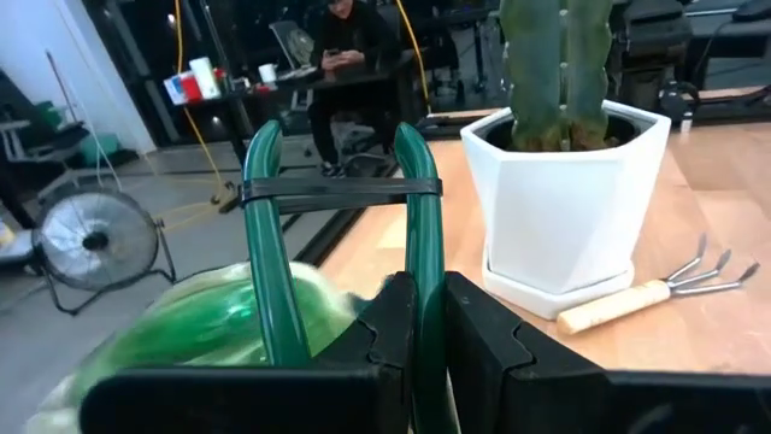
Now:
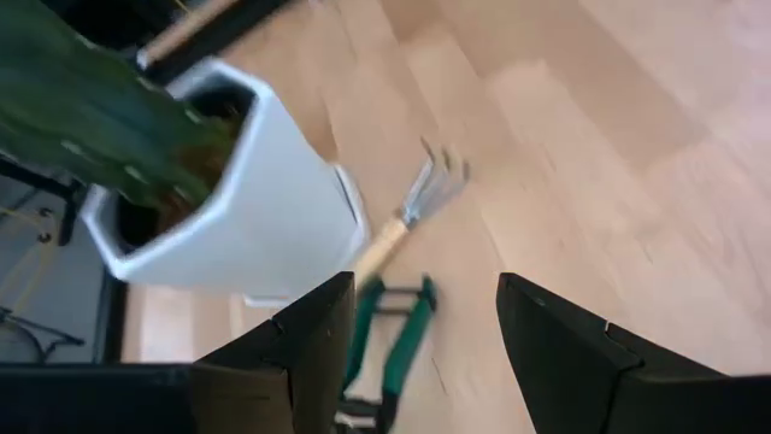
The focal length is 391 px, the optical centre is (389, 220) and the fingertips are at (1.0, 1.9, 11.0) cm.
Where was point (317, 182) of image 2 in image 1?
[632, 214]
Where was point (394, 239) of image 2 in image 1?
[656, 297]
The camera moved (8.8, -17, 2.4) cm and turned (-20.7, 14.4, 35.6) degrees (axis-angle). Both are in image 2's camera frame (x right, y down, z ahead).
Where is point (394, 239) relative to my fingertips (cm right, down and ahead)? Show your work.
In image 1: (656, 297)
Lens distortion: small
With the camera's turn undone = (656, 297) rotated by (20.7, -14.4, -35.6) degrees = (500, 30)
Parallax in y = 30 - 239 = -209 px
Pixels from centre = 30 - 220 = -190 px
Depth = (focal length * move down - pixels from centre * move ahead) / parallax = (391 * (-17) - (-190) * 2.4) / (-209) = (-6647 - (-456)) / (-209) = -6191 / (-209) = 29.6 cm
Right of the camera = (x - centre x) * depth / focal length = (394 - 389) * 29.6 / 391 = 0.4 cm
Down from the camera = (y - centre y) * depth / focal length = (239 - 220) * 29.6 / 391 = 1.4 cm
From the fingertips = (right, down, depth) - fingertips = (0.4, 1.4, 29.6) - (1.0, 1.9, 11.0) = (-0.6, -0.5, 18.6) cm
If I closed now, would that point be between the fingertips? no
